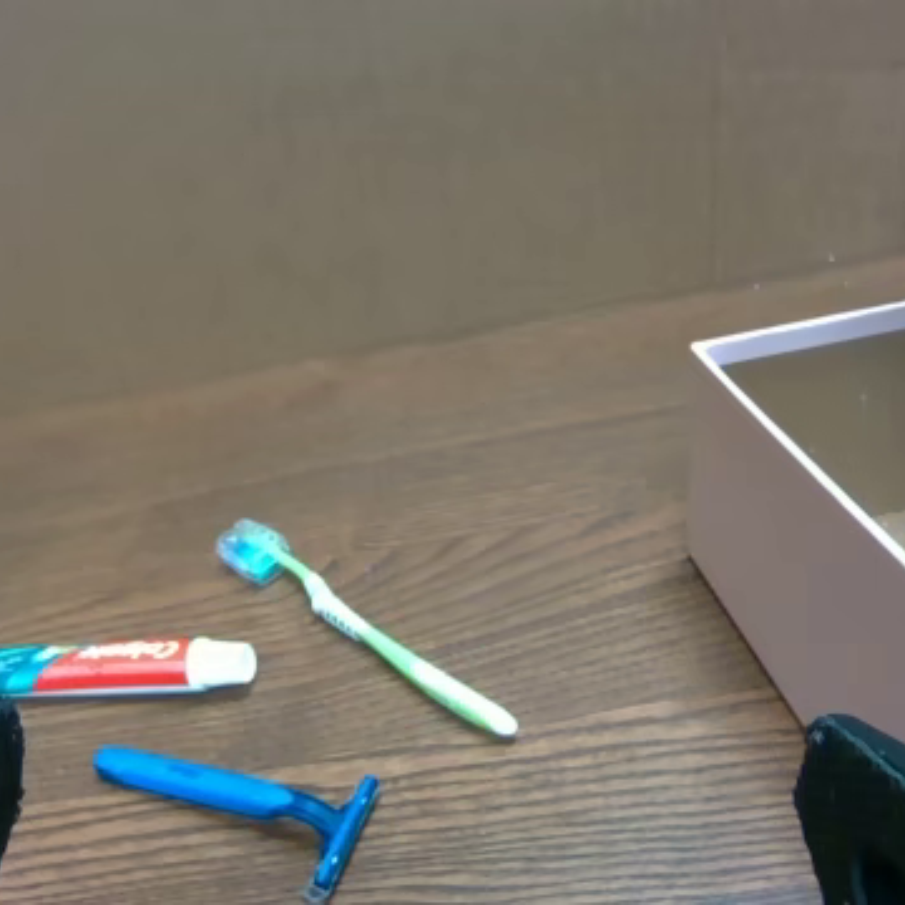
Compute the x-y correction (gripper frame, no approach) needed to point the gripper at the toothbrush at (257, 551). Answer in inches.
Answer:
left: 2.9; down: 5.9
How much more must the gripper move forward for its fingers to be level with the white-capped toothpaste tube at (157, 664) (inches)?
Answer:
7.7
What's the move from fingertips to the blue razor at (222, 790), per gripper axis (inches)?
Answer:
left: 2.5; down: 6.1; forward: 5.1
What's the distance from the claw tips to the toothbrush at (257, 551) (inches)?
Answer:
12.5
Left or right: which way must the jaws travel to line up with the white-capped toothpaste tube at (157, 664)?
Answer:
left
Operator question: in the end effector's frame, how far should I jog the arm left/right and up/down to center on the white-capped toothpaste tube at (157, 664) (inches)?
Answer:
left: 4.1; down: 6.1
